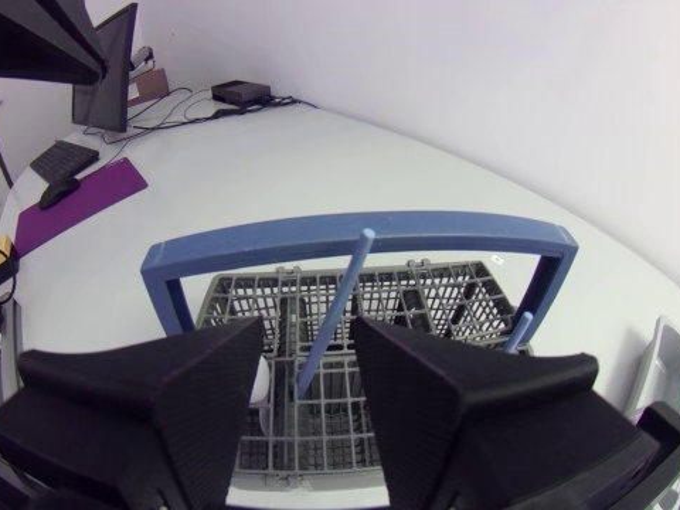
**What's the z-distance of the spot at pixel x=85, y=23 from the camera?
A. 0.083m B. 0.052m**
A

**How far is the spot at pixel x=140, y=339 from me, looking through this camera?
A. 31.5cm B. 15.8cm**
A

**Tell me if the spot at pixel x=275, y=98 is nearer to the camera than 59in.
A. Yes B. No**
A

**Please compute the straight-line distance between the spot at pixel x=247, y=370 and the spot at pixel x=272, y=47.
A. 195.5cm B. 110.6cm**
B

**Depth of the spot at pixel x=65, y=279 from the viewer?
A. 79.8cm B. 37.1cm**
B

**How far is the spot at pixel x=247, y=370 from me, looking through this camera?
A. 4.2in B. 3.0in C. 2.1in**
A

